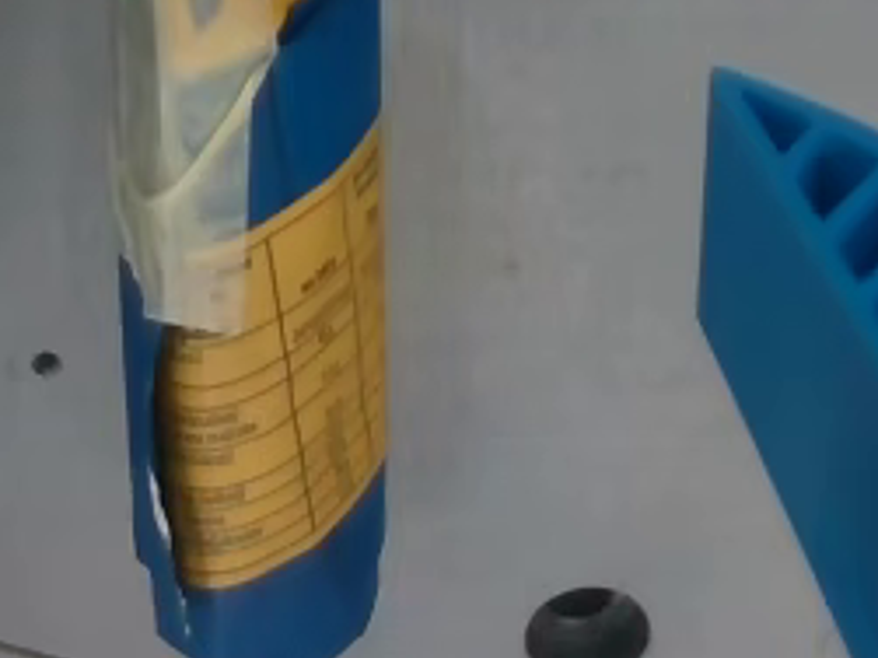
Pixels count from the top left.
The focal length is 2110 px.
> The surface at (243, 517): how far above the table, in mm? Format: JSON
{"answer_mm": 36}
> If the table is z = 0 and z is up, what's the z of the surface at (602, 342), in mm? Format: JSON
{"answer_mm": 0}
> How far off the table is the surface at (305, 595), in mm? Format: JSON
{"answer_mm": 32}
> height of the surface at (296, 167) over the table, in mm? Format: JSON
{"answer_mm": 30}
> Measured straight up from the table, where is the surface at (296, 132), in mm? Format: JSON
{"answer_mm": 30}
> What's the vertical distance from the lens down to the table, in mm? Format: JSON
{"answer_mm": 239}
